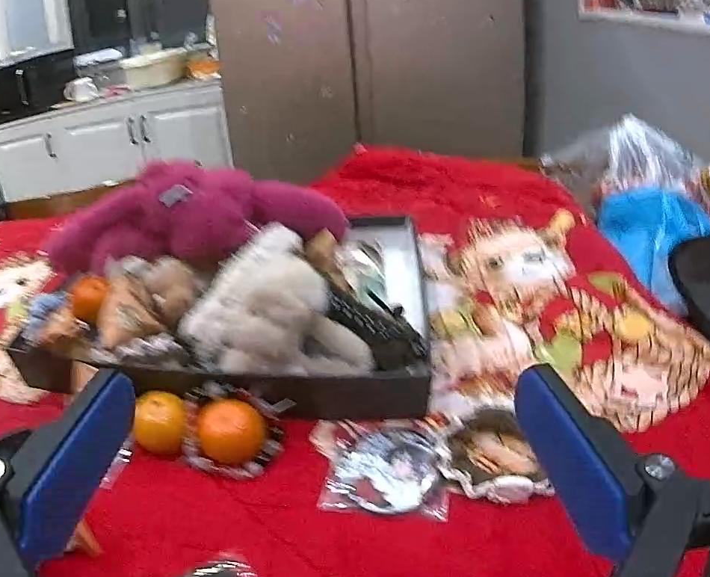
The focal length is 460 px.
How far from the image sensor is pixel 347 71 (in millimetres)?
1186

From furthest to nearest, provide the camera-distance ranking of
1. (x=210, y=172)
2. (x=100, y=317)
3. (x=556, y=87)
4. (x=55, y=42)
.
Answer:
(x=55, y=42) → (x=556, y=87) → (x=210, y=172) → (x=100, y=317)

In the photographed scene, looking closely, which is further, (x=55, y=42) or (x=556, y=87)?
(x=55, y=42)

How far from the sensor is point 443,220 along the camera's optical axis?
480mm

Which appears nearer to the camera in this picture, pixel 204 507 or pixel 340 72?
pixel 204 507

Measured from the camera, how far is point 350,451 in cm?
25.5

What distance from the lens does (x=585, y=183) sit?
609 mm

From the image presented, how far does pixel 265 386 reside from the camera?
0.875 feet

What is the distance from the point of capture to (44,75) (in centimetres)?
152.4

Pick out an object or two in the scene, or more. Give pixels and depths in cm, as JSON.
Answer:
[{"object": "microwave", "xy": [25, 82], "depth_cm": 146.7}]

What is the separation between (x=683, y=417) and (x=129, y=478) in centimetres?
35.1

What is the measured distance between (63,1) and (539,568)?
265.8cm

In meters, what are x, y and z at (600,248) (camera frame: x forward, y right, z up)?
(0.386, 0.230, 0.032)

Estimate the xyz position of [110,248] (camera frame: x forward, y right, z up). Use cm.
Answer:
(31.8, -18.8, 2.7)

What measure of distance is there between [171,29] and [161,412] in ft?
7.066

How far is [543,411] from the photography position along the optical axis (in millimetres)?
101

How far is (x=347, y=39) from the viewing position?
3.723ft

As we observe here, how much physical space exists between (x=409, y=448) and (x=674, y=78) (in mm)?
812
